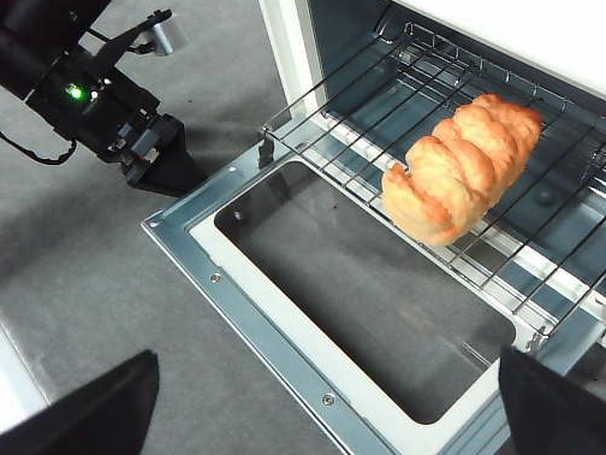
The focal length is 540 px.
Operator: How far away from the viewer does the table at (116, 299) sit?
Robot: I'd say 45.2 centimetres.
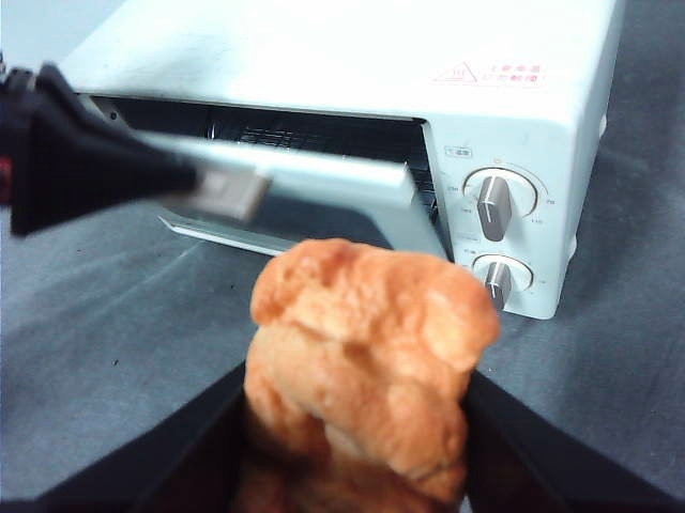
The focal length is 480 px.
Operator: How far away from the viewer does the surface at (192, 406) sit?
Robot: I'd say 9.4 centimetres.
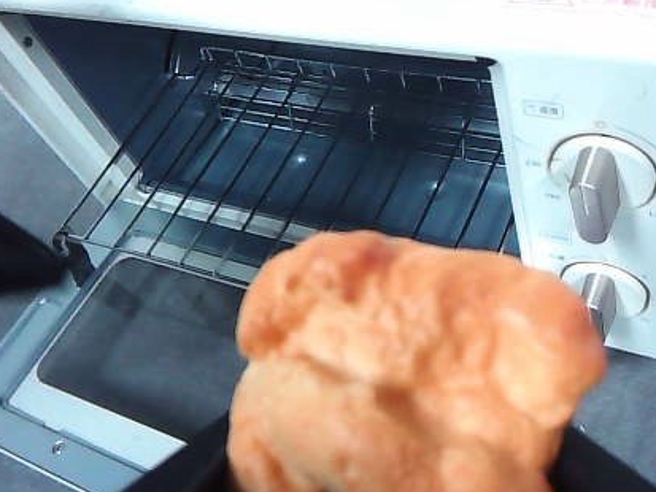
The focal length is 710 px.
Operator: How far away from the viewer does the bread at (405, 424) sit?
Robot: I'd say 9.1 centimetres.
